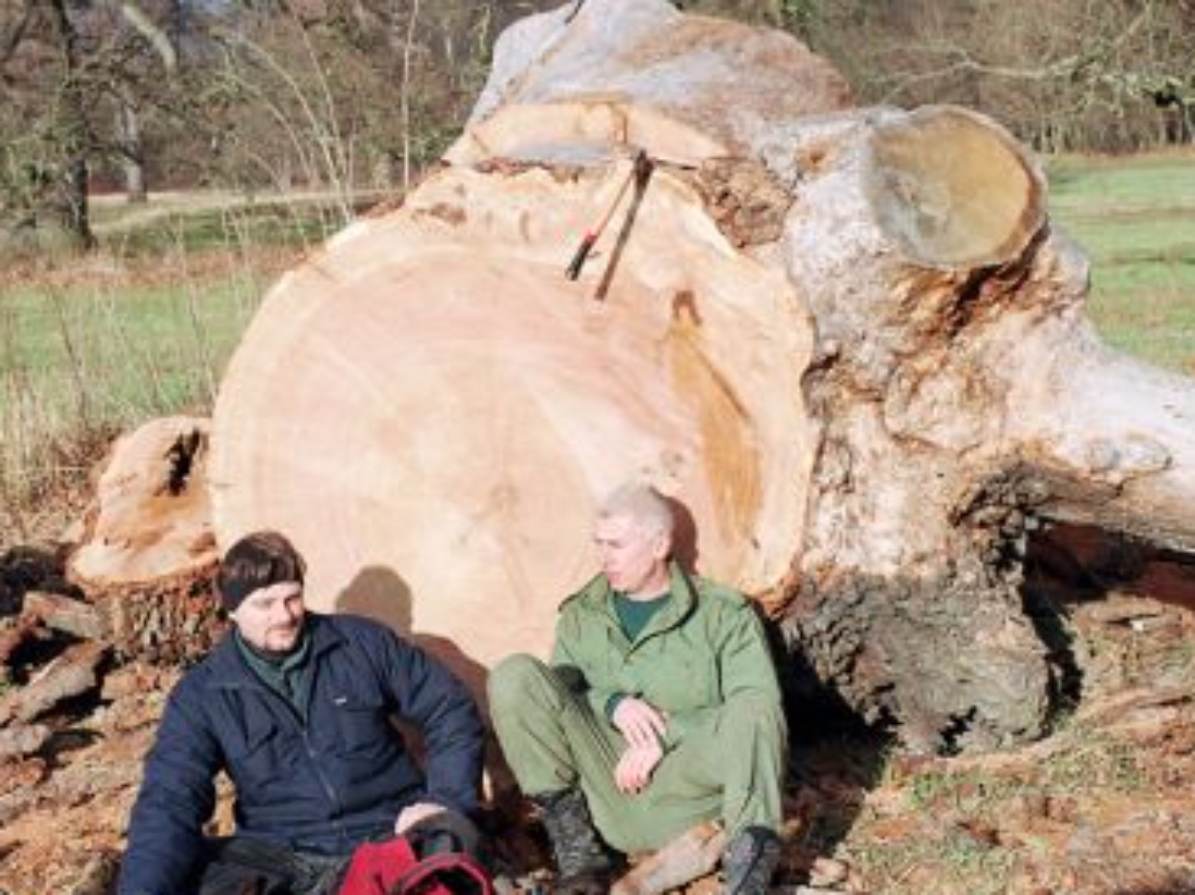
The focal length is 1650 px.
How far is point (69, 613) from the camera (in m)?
4.84
